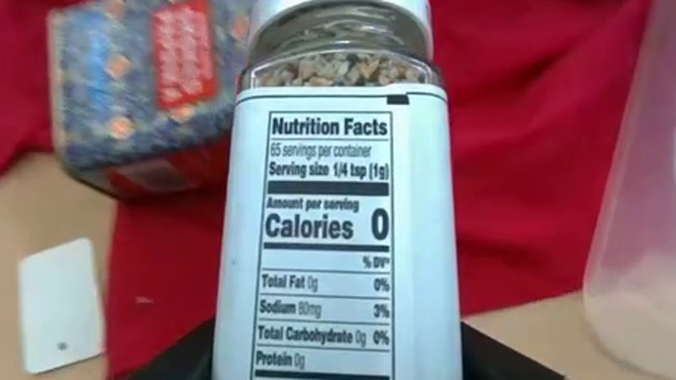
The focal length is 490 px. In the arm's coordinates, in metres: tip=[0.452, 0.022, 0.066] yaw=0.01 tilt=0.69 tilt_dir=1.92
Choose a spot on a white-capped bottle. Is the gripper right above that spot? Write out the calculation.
White-capped bottle: at (333, 254)
Where the gripper would land: (330, 338)
Offset right in the picture ≈ 0.006 m
Offset up in the picture ≈ 0.011 m
Picture right, in the arm's axes = (cos(yaw), sin(yaw)) = (cos(0.01), sin(0.01)) = (1.000, 0.010)
Picture up, in the arm's axes = (-sin(yaw), cos(yaw)) = (-0.010, 1.000)
Move = offset right · picture right + offset up · picture up = 0.006 · (1.000, 0.010) + 0.011 · (-0.010, 1.000) = (0.006, 0.011) m
Target = tip + move = (0.452, 0.022) + (0.006, 0.011) = (0.458, 0.033) m
Length of the move = √(0.006² + 0.011²) = 0.013 m
Lined up (within 0.02 m)? 0.013 < 0.02, so yes
